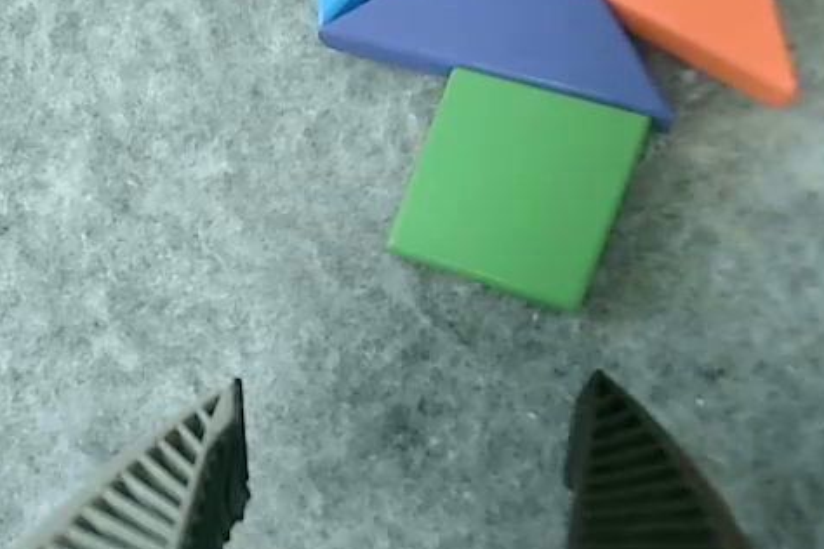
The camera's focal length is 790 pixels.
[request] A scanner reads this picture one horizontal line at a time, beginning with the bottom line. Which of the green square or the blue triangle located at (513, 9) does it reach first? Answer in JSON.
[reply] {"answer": "the green square"}
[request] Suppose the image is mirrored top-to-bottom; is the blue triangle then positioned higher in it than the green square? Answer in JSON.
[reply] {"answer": "no"}
